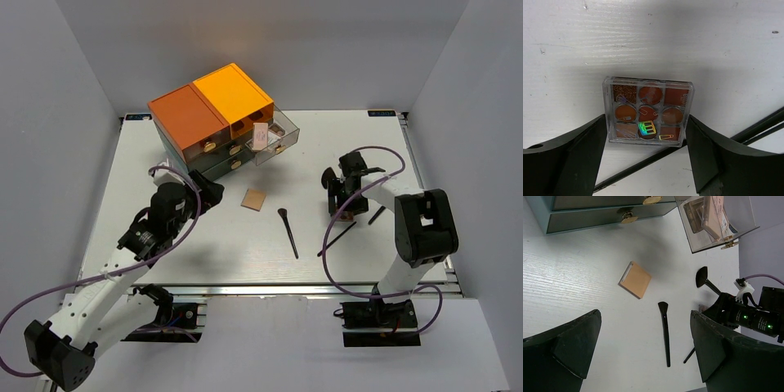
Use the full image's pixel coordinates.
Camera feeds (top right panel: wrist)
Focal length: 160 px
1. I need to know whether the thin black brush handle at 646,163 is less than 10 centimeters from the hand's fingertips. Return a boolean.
True
